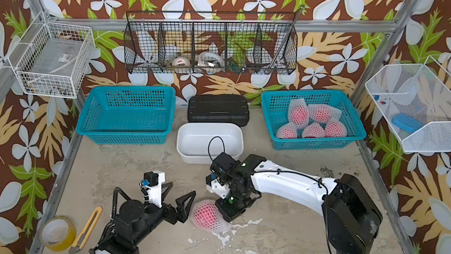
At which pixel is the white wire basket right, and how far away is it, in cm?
(425, 91), 83.9 cm
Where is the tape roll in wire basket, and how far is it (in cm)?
(180, 61), 98.1 cm
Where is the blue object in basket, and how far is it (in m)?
(404, 122), 0.807 m
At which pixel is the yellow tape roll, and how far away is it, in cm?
(58, 233), 88.0 cm
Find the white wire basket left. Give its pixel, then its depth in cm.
(52, 59), 86.8 cm
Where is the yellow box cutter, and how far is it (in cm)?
(82, 240), 85.7 cm
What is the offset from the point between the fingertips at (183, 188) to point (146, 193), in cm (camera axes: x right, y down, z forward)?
-8.4, -0.7, -10.6
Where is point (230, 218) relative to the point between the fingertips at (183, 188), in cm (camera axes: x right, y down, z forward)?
13.3, 7.3, -4.8
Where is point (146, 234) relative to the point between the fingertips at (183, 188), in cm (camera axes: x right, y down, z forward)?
-8.4, 9.4, -11.3
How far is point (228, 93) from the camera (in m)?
1.217
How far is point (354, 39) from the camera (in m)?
1.011
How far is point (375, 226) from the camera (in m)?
0.512
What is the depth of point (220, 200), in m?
0.793
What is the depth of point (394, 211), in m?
0.986
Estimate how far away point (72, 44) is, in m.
0.954
